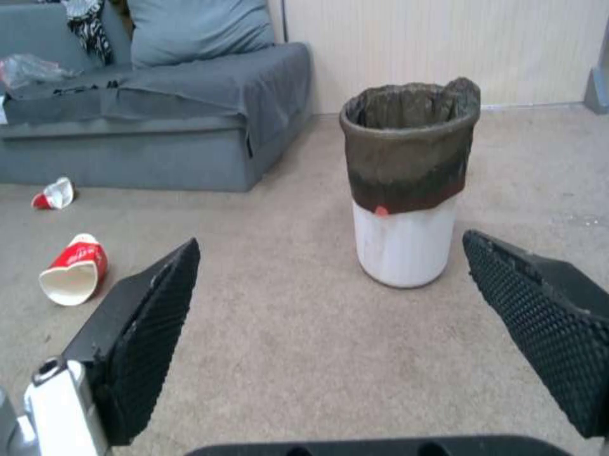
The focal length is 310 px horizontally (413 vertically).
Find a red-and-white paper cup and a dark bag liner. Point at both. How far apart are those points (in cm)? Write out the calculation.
Red-and-white paper cup: at (75, 274), depth ~ 67.5 cm
Dark bag liner: at (409, 133), depth ~ 45.7 cm
Gap in the image plane ~ 67.5 cm
Depth gap = 67.5 - 45.7 = 21.8 cm
Distance = sqrt(gap in the image plane**2 + depth gap**2) = sqrt(67.5**2 + 21.8**2) = 70.9 cm
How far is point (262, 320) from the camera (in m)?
0.597
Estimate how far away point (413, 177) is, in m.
0.487
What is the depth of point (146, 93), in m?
1.010
